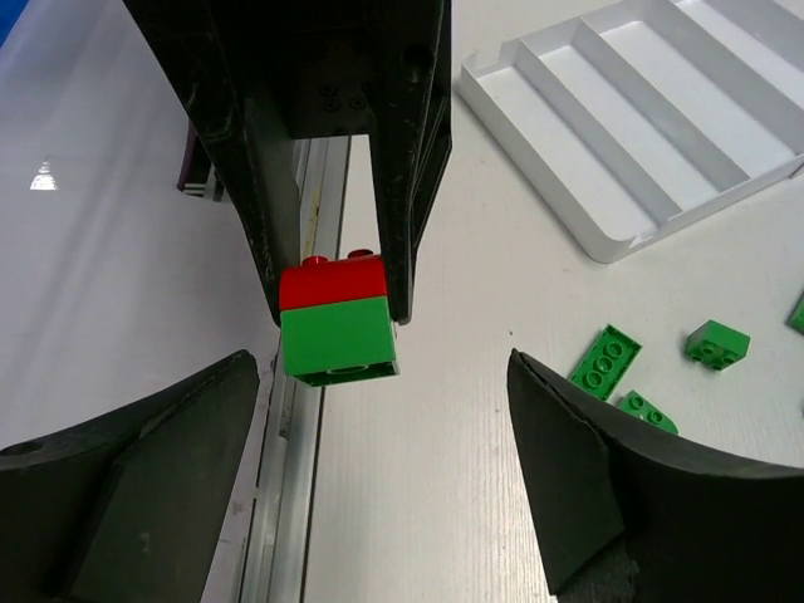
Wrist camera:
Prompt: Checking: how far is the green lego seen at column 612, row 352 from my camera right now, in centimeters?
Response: Approximately 39.6cm.

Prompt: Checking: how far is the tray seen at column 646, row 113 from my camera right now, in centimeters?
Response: Approximately 51.7cm.

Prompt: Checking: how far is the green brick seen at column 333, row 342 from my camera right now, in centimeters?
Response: Approximately 14.1cm.

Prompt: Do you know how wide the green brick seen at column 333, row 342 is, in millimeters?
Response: About 32mm, judging by the image.

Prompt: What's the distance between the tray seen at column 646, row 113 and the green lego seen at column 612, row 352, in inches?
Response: My estimate is 11.2in.

